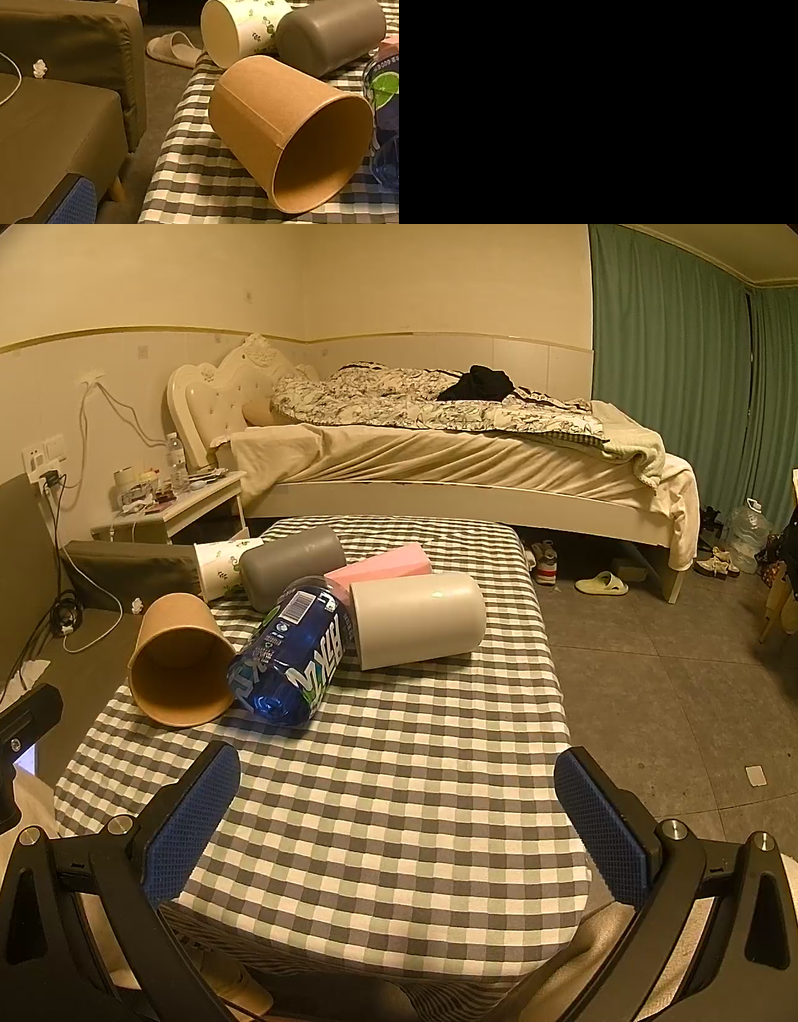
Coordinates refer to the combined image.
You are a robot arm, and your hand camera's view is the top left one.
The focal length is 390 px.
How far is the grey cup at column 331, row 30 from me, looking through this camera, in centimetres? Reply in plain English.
Looking through the camera, the grey cup at column 331, row 30 is about 35.3 centimetres away.
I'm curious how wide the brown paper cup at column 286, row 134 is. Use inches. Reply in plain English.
The span of the brown paper cup at column 286, row 134 from edge to edge is 2.9 inches.
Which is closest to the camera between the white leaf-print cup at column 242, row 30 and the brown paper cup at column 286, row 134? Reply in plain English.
Measured from the camera, the closer of the white leaf-print cup at column 242, row 30 and the brown paper cup at column 286, row 134 is the brown paper cup.
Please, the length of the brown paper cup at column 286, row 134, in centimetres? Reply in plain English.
Judging from the image, the brown paper cup at column 286, row 134 is about 11.5 centimetres long.
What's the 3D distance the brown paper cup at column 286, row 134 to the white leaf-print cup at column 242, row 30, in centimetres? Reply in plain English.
The white leaf-print cup at column 242, row 30 lies at a distance from the brown paper cup at column 286, row 134 of about 17.2 centimetres.
